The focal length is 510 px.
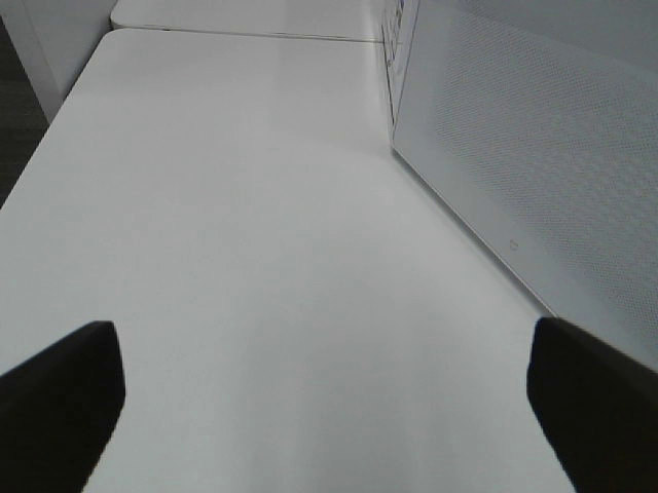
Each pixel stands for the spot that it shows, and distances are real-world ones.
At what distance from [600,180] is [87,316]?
1.168 ft

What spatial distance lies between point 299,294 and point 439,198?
170mm

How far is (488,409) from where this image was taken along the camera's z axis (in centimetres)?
34.4

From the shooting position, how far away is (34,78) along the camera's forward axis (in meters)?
0.527

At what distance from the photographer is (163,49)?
626 millimetres

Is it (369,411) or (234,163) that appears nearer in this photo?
(369,411)

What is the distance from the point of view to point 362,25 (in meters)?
0.690

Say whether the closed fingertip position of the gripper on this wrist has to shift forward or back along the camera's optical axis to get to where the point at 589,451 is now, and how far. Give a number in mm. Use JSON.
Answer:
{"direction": "back", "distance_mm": 22}

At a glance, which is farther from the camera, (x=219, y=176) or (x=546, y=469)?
(x=219, y=176)

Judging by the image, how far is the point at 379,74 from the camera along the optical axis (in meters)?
0.612

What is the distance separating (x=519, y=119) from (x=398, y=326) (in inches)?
6.76

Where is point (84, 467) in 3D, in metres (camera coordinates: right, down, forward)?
(-0.049, 0.049, 0.103)

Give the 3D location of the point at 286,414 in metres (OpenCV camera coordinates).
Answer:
(-0.027, 0.124, 0.332)

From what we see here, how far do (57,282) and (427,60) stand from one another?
0.344 metres

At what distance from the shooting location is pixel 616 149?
293 millimetres

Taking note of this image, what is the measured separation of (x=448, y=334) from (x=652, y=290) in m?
0.135

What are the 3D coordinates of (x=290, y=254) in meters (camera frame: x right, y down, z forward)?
(-0.031, 0.025, 0.424)

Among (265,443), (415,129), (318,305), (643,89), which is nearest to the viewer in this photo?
(643,89)

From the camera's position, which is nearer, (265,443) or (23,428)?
(23,428)

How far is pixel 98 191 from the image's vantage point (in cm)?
45.9

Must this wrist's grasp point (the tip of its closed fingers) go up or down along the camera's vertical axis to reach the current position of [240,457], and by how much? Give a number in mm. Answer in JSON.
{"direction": "down", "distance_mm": 111}

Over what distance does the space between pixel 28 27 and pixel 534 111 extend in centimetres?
46.0

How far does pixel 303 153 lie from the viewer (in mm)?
511

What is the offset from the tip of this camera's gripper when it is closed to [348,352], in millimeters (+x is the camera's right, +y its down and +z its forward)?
(15, 61, 244)

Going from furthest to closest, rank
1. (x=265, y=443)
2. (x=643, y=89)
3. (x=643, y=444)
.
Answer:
(x=265, y=443)
(x=643, y=89)
(x=643, y=444)

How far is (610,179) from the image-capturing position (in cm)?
30.3

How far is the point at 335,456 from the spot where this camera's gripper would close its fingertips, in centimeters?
22.5
